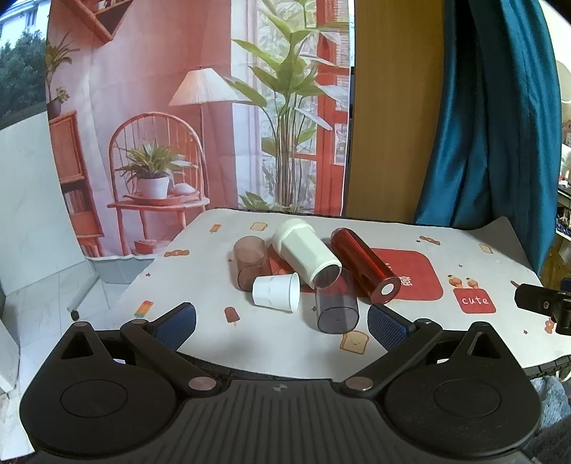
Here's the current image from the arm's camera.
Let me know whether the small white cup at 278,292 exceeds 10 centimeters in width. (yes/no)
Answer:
no
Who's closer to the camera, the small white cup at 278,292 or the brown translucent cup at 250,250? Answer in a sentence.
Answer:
Depth-wise, of the small white cup at 278,292 and the brown translucent cup at 250,250, the nearer is the small white cup.
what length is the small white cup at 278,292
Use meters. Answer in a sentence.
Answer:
The estimate for the length of the small white cup at 278,292 is 0.079 meters.
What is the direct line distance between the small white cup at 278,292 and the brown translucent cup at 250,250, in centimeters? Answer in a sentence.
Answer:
The 3D distance between the small white cup at 278,292 and the brown translucent cup at 250,250 comes to 11.3 centimeters.
